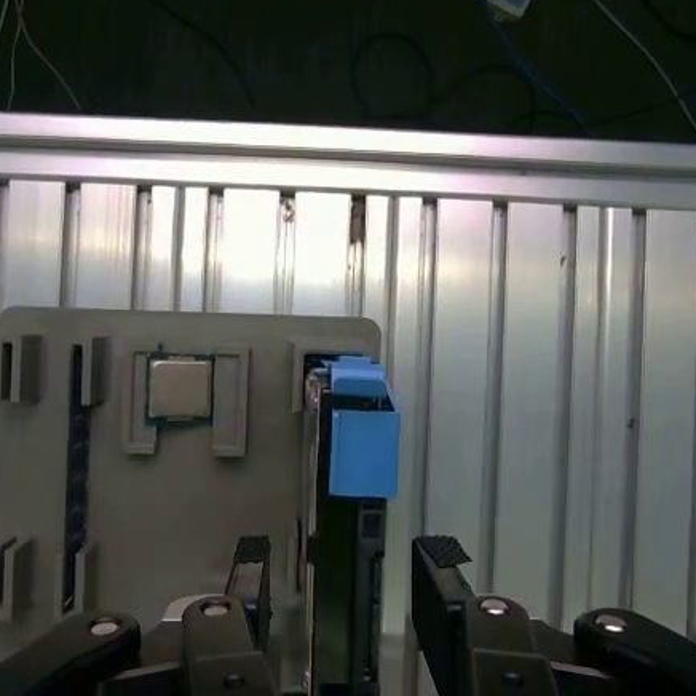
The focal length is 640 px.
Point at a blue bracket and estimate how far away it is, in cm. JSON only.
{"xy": [366, 433], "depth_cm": 19.3}
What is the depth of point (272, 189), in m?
0.357
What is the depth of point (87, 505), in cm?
33.9
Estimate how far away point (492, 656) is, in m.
0.095
